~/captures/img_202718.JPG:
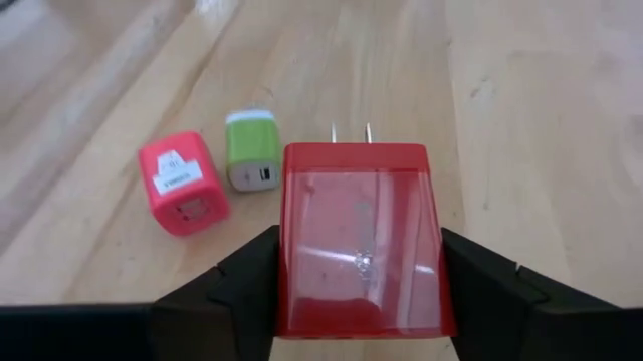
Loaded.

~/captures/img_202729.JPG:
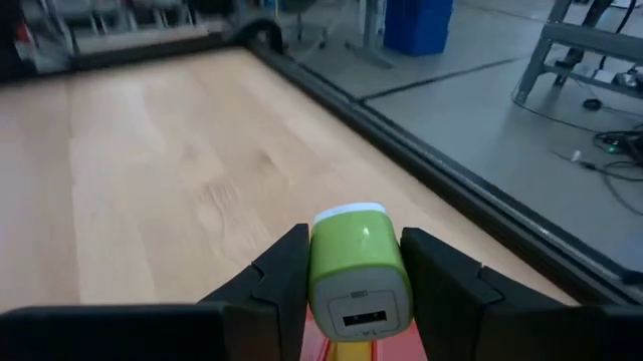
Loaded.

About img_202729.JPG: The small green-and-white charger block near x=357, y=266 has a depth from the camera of 8.3 centimetres.
